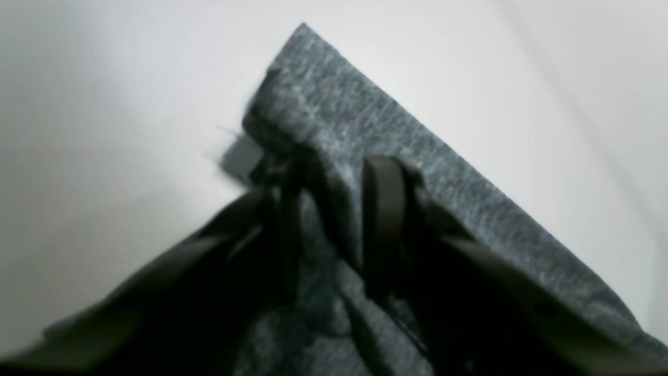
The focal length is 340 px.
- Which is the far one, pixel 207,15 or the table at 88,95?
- Pixel 207,15.
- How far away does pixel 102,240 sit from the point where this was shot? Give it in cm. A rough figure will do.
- 12 cm.
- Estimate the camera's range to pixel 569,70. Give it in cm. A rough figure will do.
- 23 cm.
